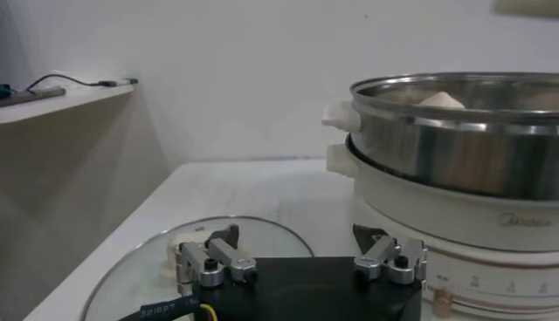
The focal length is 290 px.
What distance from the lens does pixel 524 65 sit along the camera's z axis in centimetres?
61.0

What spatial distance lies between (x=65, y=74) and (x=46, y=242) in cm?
53.3

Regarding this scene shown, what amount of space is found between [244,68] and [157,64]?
20.6 cm

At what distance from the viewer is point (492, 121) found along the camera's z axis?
220 mm

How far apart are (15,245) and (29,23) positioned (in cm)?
67.1

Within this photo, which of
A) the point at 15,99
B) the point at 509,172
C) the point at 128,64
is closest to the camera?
the point at 509,172

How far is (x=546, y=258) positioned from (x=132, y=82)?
78.5cm

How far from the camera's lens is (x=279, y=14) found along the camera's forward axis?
24.18 inches

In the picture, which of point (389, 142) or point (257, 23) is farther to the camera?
point (257, 23)

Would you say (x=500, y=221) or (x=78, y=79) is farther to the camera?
(x=78, y=79)

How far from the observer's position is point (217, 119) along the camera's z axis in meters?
0.713

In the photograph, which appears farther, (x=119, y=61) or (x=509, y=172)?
(x=119, y=61)

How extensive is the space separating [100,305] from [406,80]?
0.511 meters

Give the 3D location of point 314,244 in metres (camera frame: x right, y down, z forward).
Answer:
(0.047, 0.120, 0.424)

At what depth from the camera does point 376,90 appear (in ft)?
1.378

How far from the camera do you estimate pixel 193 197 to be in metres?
0.577

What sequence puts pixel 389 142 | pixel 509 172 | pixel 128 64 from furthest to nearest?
pixel 128 64 → pixel 389 142 → pixel 509 172

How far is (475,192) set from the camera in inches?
9.57

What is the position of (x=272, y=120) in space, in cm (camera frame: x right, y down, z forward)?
(-2.3, -10.4, 70.6)

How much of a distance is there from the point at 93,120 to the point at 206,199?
411 mm

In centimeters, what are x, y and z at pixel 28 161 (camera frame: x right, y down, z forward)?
(-69.2, -0.4, 77.4)

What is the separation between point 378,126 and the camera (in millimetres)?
297

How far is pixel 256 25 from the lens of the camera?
62.7 centimetres
